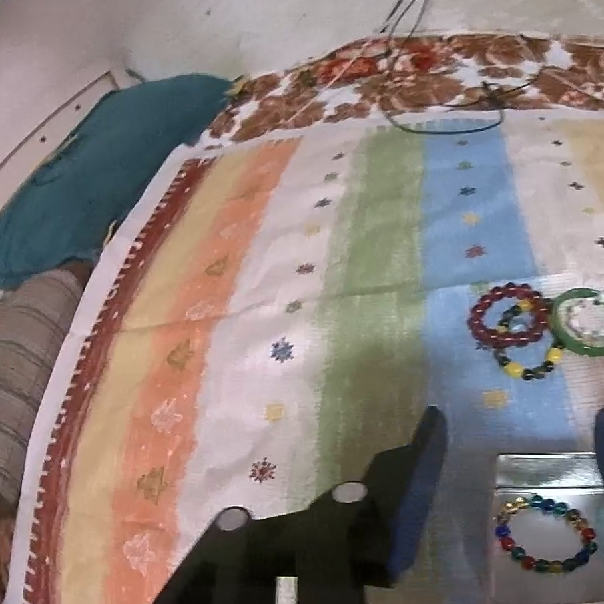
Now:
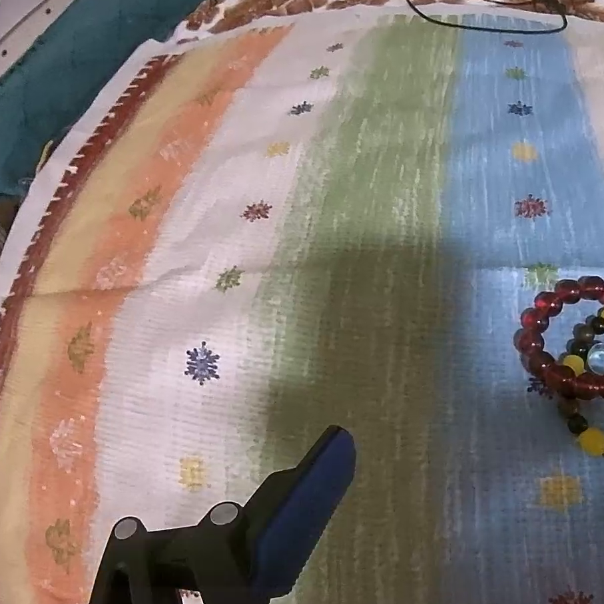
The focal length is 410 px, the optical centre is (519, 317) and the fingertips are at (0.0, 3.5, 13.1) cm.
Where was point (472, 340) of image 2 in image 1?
[443, 325]
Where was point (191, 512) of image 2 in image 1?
[272, 437]
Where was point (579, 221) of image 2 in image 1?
[505, 255]
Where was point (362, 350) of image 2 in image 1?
[380, 336]
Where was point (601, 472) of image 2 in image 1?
[520, 386]
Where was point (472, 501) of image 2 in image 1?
[444, 406]
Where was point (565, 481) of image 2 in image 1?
[499, 392]
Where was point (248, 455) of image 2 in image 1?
[314, 394]
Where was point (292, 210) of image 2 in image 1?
[328, 266]
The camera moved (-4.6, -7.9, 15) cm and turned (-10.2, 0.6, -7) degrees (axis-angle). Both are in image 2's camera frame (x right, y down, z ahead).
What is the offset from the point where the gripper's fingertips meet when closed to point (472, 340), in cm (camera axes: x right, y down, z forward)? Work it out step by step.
Match in image 1: (443, 325)
Lens distortion: small
With the camera's turn undone = (443, 325) rotated by (10.2, -0.6, 7) degrees = (442, 242)
Disparity in y = 242 - 340 = -98 px
Pixels from centre = 242 - 317 = -75 px
Depth = (focal length * move down - pixels from centre * move ahead) / disparity = (410 * (-7.9) - (-75) * 15) / (-98) = (-3239 - (-1125)) / (-98) = -2114 / (-98) = 21.6 cm
Right of the camera = (x - centre x) * depth / focal length = (472 - 519) * 21.6 / 410 = -2.5 cm
Down from the camera = (y - centre y) * depth / focal length = (340 - 317) * 21.6 / 410 = 1.2 cm
Offset = (right, down, depth) - fingertips = (-2.5, 1.2, 21.6) - (0.0, 3.5, 13.1) = (-2.5, -2.3, 8.5) cm
Is that point where the fingertips would close? no
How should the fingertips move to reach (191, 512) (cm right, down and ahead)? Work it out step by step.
Match in image 1: (272, 437)
Lens distortion: too large to triangulate
Depth ~ 13.6 cm
Right of the camera ~ -16.2 cm
Down from the camera ~ 9.6 cm
Offset = (right, down, depth) - fingertips = (-16.2, 9.6, 13.6) - (0.0, 3.5, 13.1) = (-16.2, 6.1, 0.5) cm
Is that point where the fingertips would close? no
